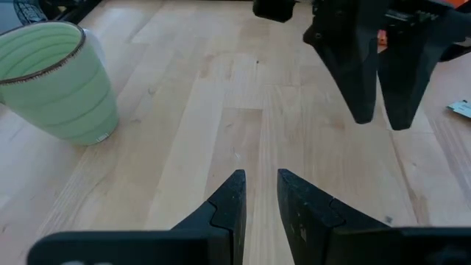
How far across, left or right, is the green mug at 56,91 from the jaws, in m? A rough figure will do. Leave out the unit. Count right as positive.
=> -0.16
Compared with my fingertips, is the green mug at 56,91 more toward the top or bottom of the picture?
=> top
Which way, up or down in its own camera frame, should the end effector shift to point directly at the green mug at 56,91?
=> up
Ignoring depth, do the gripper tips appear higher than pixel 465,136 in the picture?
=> no
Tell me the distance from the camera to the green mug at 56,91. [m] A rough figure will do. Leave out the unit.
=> 0.19
